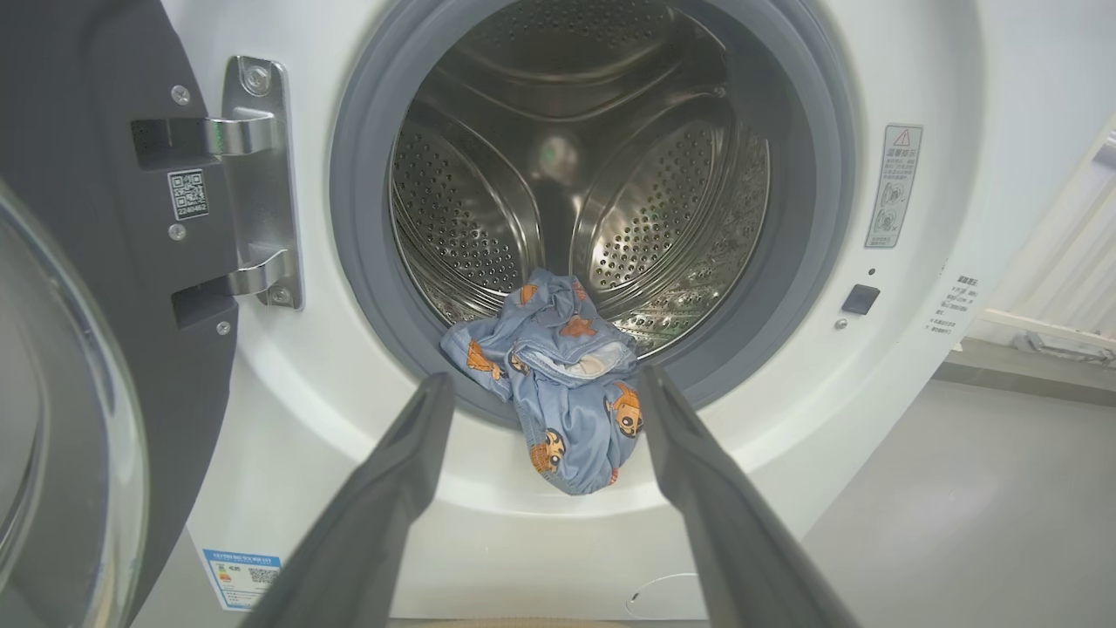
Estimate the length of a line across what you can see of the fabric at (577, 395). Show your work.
True span ≈ 17.7 cm
Edges: (505, 302), (627, 458)
Span in the image = √((627 − 505)² + (458 − 302)²) = 198 px
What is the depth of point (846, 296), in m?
0.317
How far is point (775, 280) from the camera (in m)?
0.326
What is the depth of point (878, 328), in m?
0.329
